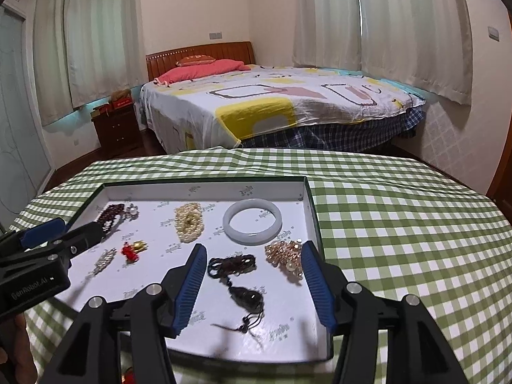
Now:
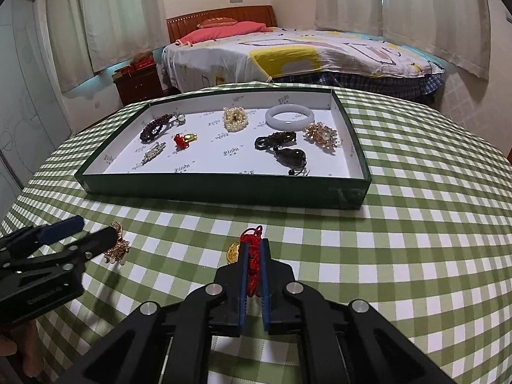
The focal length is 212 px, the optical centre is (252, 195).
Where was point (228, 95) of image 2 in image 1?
[184, 185]
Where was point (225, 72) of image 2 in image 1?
[192, 129]
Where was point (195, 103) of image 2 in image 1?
[150, 190]
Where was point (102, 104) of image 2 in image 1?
[81, 142]
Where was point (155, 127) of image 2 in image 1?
[106, 222]
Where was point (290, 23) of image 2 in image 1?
[269, 59]
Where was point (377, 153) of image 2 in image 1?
[354, 270]
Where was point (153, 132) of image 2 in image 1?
[105, 228]
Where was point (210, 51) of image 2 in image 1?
[179, 102]
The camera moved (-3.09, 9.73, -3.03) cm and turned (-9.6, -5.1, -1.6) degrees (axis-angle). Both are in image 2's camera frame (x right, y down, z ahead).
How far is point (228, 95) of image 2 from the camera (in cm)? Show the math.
Match in image 1: (184, 185)
Lens distortion: too large to triangulate
Depth: about 31.4 cm
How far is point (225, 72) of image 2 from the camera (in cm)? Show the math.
Match in image 1: (192, 129)
Lens distortion: too large to triangulate
Depth: about 59.0 cm
